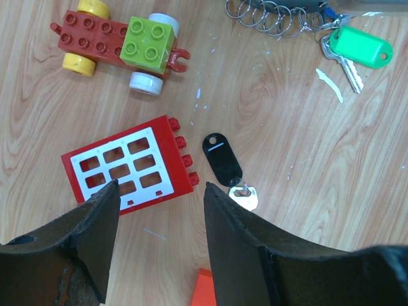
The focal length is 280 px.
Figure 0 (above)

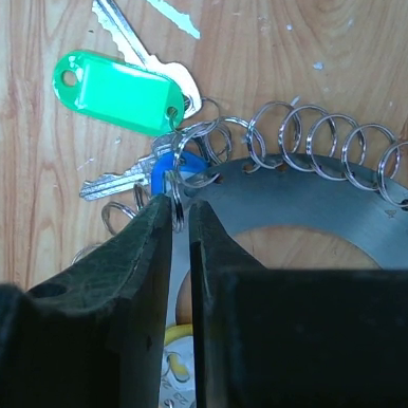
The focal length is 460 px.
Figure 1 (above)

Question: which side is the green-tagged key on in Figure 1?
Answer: left

